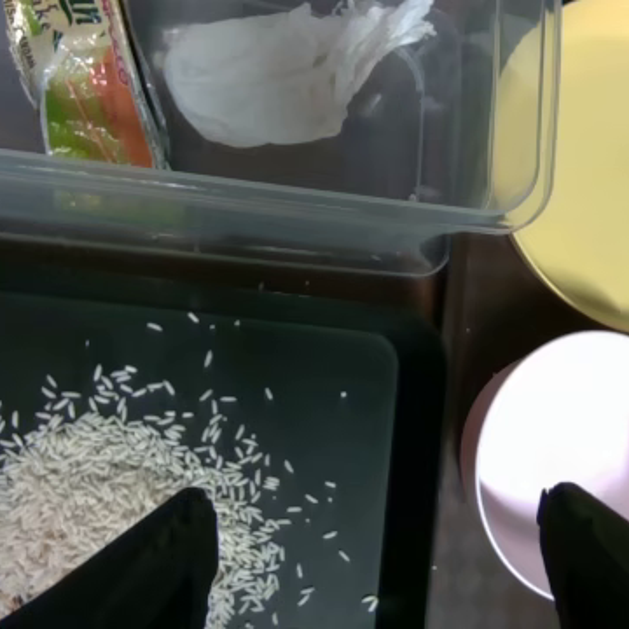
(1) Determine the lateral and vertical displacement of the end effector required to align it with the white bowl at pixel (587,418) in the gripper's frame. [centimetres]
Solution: right by 11.2 centimetres, down by 10.5 centimetres
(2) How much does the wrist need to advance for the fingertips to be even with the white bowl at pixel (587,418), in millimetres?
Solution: 170 millimetres
